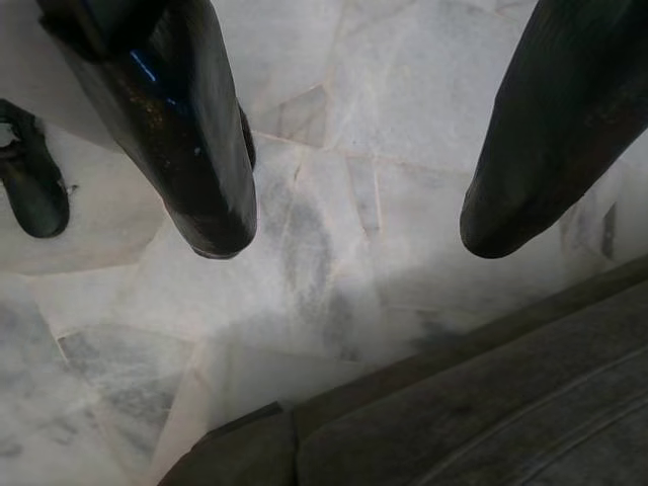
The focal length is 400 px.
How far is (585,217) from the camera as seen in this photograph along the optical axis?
71.8 cm

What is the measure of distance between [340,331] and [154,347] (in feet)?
0.92

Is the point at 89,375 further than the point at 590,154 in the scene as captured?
Yes

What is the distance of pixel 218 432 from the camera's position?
579 mm

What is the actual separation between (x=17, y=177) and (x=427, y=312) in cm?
61.8

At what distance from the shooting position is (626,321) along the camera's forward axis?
35.9 centimetres

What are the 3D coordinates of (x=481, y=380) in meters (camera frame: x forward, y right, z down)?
(0.356, 0.138, 0.119)

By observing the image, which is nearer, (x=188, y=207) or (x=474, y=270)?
(x=188, y=207)

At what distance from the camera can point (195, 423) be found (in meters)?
0.60

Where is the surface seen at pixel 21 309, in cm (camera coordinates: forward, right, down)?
(56.4, -43.5, 8.9)

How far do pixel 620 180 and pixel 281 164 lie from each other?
0.61m

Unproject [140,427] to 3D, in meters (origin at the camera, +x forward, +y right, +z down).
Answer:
(0.594, -0.280, 0.271)

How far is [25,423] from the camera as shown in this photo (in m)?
0.57

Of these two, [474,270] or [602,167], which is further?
[474,270]

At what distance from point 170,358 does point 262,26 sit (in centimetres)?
51.9

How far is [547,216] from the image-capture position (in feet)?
0.25

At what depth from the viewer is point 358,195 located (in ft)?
2.07

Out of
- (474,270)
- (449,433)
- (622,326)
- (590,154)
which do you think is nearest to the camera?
(590,154)

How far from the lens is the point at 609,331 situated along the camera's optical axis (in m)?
0.35

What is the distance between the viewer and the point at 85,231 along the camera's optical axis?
0.57m

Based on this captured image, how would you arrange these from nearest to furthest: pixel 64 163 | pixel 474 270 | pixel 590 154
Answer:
pixel 590 154 < pixel 64 163 < pixel 474 270

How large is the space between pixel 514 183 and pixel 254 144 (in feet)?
1.87

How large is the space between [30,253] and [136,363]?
21.5cm
